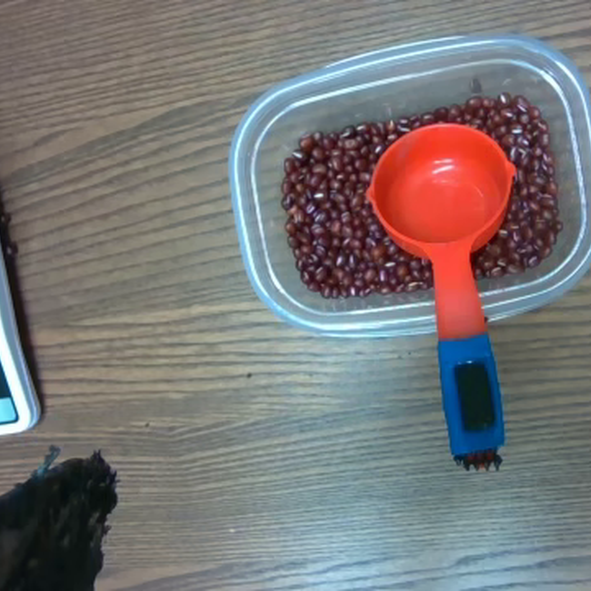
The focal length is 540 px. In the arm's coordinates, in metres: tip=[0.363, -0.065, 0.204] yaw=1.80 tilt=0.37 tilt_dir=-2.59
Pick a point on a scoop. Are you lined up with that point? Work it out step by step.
Scoop: at (442, 178)
Spot straight below the gripper: (422, 326)
Gap right in the picture ≈ 0.009 m
Gap up in the picture ≈ 0.079 m
Picture right, in the arm's axes = (cos(yaw), sin(yaw)) = (cos(1.80), sin(1.80)) = (-0.227, 0.974)
Picture up, in the arm's axes = (-sin(yaw), cos(yaw)) = (-0.974, -0.227)
Move = gap right × picture right + gap up × picture up = 0.009 × (-0.227, 0.974) + 0.079 × (-0.974, -0.227) = (-0.079, -0.009) m
New position = tip + move = (0.363, -0.065) + (-0.079, -0.009) = (0.284, -0.074) m
Distance to move = √((-0.079)² + (-0.009)²) = 0.080 m
Lined up (within 0.02 m)? 0.080 ≥ 0.02, so no
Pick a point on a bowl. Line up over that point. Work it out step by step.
Bowl: at (403, 81)
Spot straight below the gripper: (422, 326)
Gap right in the picture ≈ -0.009 m
Gap up in the picture ≈ 0.117 m
Picture right, in the arm's axes = (cos(yaw), sin(yaw)) = (cos(1.80), sin(1.80)) = (-0.227, 0.974)
Picture up, in the arm's axes = (-sin(yaw), cos(yaw)) = (-0.974, -0.227)
Move = gap right × picture right + gap up × picture up = -0.009 × (-0.227, 0.974) + 0.117 × (-0.974, -0.227) = (-0.112, -0.035) m
New position = tip + move = (0.363, -0.065) + (-0.112, -0.035) = (0.251, -0.100) m
Distance to move = √((-0.112)² + (-0.035)²) = 0.117 m
Lined up before moving (within 0.02 m)? 0.117 ≥ 0.02, so no
